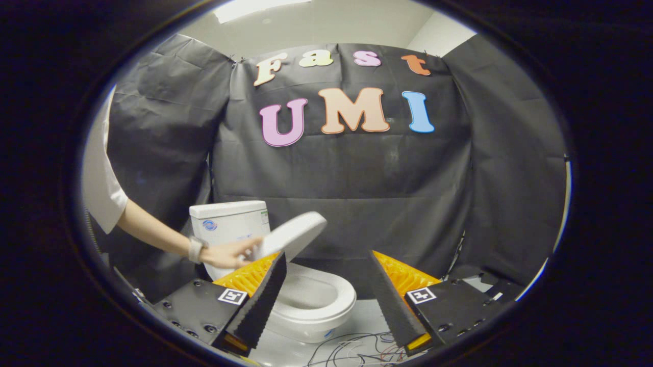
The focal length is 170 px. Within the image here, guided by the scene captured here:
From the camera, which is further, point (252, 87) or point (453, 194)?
point (252, 87)

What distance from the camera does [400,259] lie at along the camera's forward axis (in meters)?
0.755

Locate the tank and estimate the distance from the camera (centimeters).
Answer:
(229, 221), 48.9 centimeters

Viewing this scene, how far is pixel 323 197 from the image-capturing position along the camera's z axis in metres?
0.810

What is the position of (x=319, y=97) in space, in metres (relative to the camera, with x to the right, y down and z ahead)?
(-0.058, -0.565, 0.755)

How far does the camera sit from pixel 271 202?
0.857m

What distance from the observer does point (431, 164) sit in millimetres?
726

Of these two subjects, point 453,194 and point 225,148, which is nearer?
point 453,194

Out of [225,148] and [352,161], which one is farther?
[225,148]

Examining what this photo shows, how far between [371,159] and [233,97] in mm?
1048

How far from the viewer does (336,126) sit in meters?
0.764

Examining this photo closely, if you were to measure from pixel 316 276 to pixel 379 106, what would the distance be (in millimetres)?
914

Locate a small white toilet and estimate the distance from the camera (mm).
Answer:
(306, 300), 459 mm

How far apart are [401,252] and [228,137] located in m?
1.276

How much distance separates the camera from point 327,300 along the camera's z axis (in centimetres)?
44.1

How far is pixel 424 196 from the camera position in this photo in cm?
74.1

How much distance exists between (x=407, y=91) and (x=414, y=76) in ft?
0.594

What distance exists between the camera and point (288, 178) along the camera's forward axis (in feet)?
2.781

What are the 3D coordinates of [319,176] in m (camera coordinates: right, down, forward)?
(-0.056, -0.076, 0.815)

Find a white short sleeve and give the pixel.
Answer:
(104, 193)

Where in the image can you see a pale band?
[195, 249]
